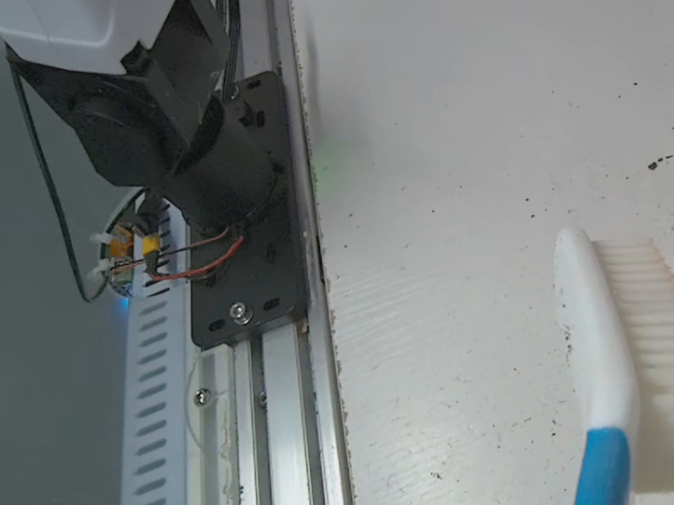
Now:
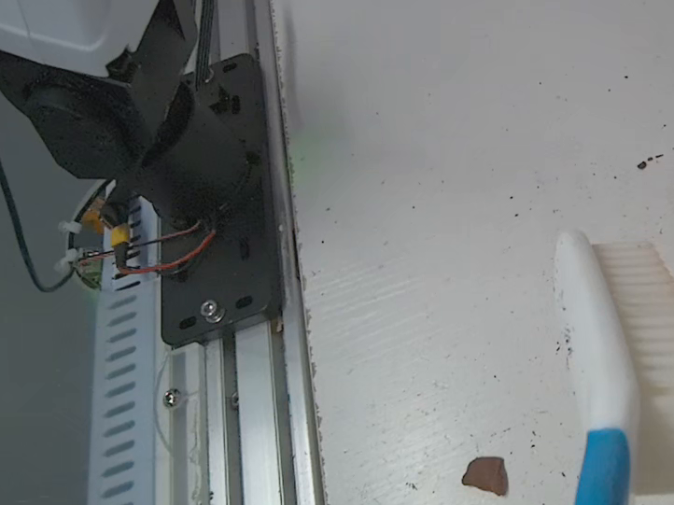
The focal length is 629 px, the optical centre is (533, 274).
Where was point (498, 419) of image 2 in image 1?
[519, 409]
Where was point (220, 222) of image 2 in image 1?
[247, 229]
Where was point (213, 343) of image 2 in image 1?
[241, 345]
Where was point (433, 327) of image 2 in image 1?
[454, 323]
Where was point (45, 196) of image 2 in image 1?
[87, 208]
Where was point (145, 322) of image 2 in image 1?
[175, 326]
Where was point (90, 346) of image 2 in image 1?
[122, 350]
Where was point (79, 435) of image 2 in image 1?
[112, 435]
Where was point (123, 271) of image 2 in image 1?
[154, 278]
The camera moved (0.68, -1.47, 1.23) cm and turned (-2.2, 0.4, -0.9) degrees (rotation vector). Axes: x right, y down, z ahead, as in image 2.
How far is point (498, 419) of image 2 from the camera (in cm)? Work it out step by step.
In image 1: (519, 409)
Lens distortion: small, but non-square pixels can throw off triangulation
Depth ≈ 31.4 cm
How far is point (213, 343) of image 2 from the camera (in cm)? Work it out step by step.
In image 1: (241, 345)
Lens distortion: small
With the camera's turn undone = (241, 345) rotated by (2.2, -0.4, 0.9) degrees = (236, 316)
Shift in y = 316 − 343 = -27 px
Pixels from centre = 316 − 274 = 42 px
Depth = (focal length × move down − pixels from centre × move ahead) ÷ shift = (629 × (-1.47) − 42 × 1.23) ÷ (-27) = (-924.63 − 51.66) ÷ (-27) = -976.29 ÷ (-27) = 36.2 cm
